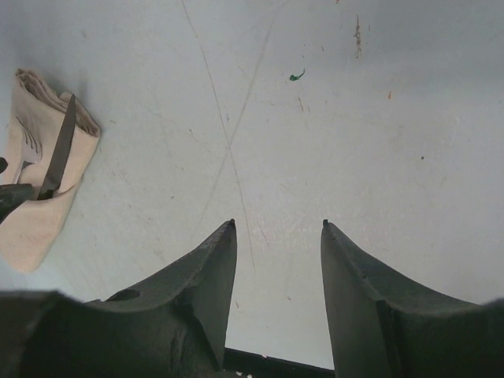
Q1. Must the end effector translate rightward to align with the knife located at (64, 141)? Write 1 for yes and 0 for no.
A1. 0

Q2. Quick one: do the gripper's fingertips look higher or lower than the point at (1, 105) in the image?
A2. Lower.

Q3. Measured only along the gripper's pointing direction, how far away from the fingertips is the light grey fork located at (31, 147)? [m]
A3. 0.169 meters.

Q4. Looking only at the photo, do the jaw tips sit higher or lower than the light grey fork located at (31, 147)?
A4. Lower.

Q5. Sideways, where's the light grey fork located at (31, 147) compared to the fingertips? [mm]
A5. Left: 254 millimeters.

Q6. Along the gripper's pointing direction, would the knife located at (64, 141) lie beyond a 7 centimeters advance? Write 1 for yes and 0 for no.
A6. 1

